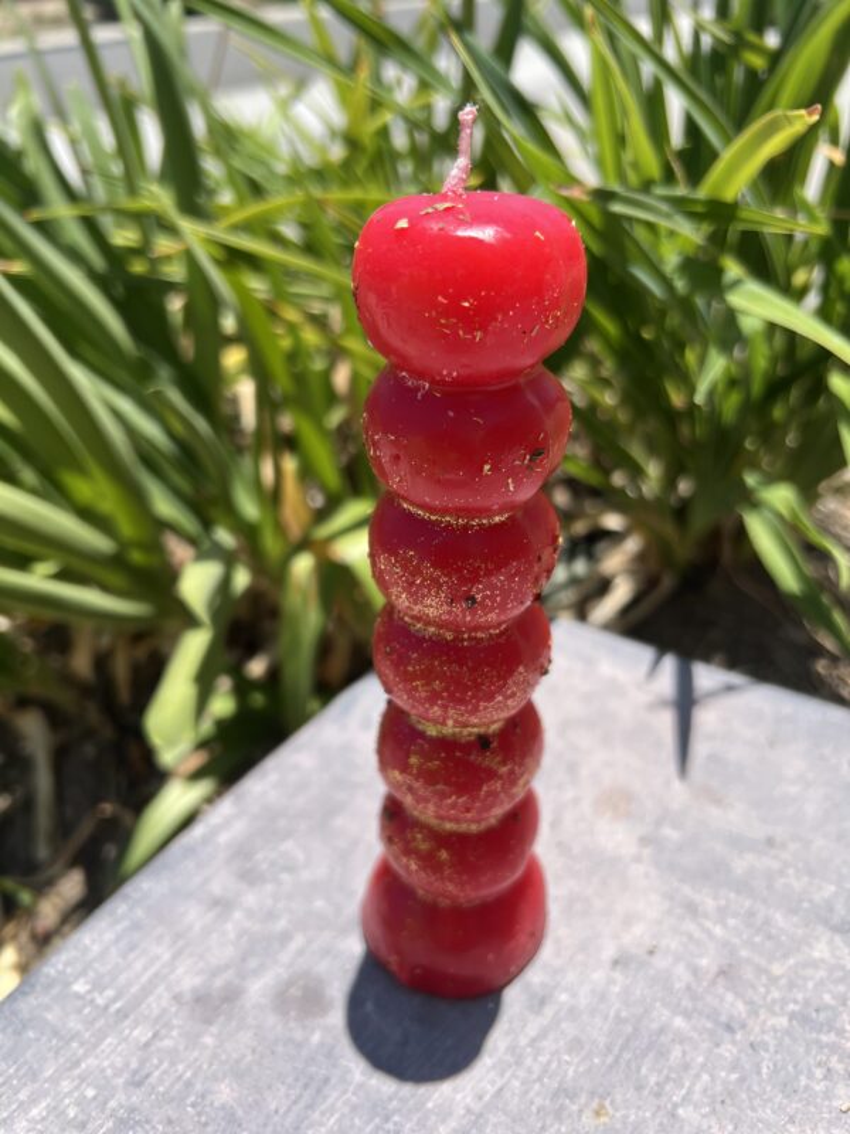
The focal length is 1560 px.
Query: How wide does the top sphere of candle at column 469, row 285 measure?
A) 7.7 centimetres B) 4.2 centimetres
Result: B
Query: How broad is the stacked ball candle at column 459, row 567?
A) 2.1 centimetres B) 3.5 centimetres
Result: B
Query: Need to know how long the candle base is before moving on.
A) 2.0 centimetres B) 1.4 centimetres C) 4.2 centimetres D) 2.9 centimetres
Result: C
